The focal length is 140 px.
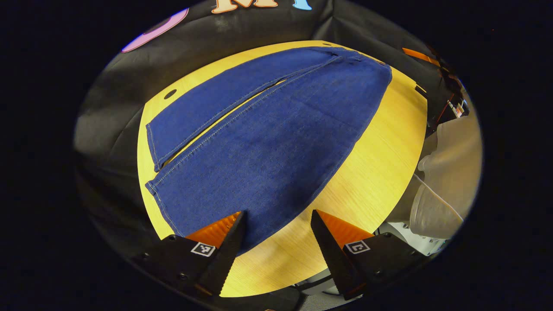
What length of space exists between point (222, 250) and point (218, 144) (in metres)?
0.162

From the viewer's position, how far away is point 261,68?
29.3 centimetres

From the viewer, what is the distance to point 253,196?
0.153 m

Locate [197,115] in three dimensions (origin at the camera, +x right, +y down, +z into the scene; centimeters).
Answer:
(-15.8, -9.7, 23.3)

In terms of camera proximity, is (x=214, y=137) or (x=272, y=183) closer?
(x=272, y=183)

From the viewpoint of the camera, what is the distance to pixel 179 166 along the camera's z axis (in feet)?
0.595

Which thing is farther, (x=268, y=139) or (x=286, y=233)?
(x=268, y=139)

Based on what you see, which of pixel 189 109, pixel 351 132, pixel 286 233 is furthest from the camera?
pixel 189 109

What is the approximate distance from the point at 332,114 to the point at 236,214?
0.673 feet

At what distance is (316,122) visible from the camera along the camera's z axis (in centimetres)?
19.0

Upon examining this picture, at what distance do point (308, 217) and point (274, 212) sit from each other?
0.131 feet

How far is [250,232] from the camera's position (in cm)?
13.5

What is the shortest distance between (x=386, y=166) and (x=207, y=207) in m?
0.254

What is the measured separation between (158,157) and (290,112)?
10.22 inches

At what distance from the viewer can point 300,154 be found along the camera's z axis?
0.171 metres

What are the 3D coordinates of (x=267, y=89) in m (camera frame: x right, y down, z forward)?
(-0.017, -0.151, 0.239)

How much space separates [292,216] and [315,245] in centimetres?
5.2

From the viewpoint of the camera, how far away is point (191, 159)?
18.5 centimetres

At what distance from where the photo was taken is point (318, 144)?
0.573 ft

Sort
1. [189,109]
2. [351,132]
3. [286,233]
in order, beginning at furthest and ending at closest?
[189,109], [351,132], [286,233]

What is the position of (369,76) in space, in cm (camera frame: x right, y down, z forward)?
(25.5, -25.4, 25.0)

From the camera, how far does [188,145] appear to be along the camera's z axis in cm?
20.5
